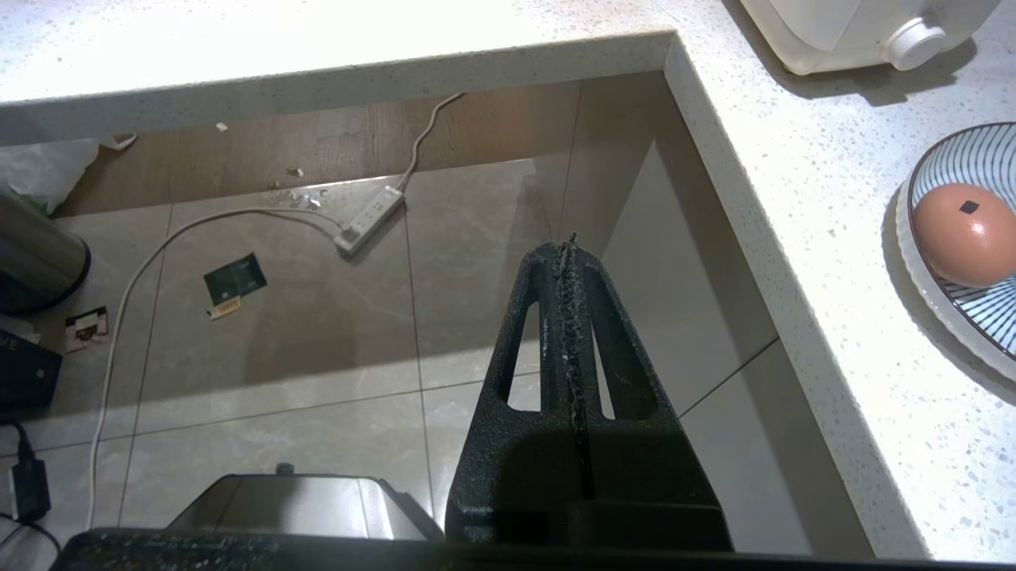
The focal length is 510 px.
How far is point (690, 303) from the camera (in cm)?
48.4
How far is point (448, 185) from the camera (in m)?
1.386
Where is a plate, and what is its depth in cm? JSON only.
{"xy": [971, 157], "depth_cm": 30.3}
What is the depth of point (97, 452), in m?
1.041
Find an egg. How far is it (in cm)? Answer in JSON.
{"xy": [964, 219], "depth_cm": 25.7}
